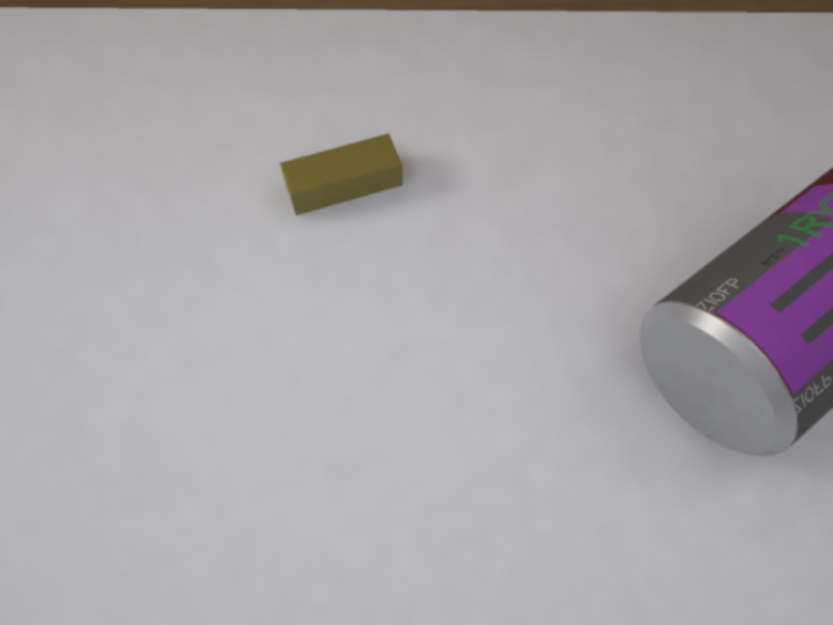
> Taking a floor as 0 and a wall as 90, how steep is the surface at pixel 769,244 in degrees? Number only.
40
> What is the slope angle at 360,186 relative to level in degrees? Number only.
90
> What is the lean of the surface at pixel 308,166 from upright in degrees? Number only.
90
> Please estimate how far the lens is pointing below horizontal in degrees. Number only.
63
